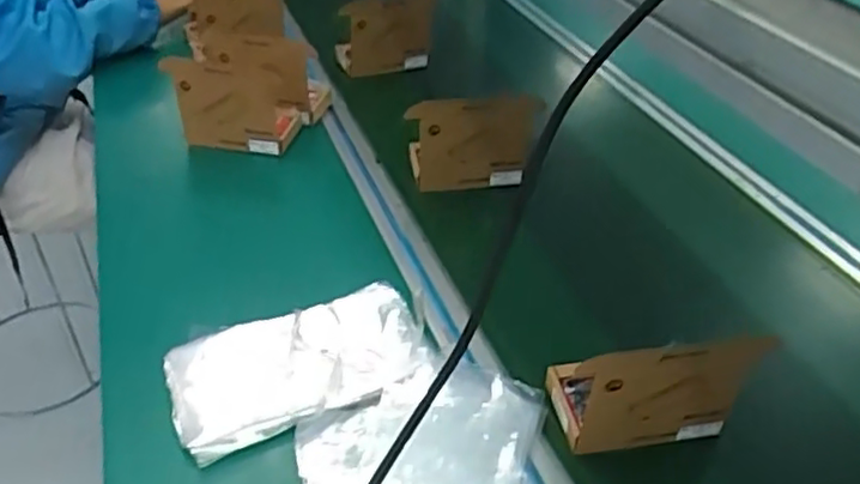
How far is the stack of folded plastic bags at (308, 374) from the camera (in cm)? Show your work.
Opposite edges: (172, 417), (412, 316)
Physical size ≈ 22.2 cm
Apparent size = sqrt((412 - 172)^2 + (417 - 316)^2) = 260 px
Focal length ≈ 780 px
Distance from the camera = focal length * physical size / apparent size = 780 * 22.2 / 260 = 66.6 cm
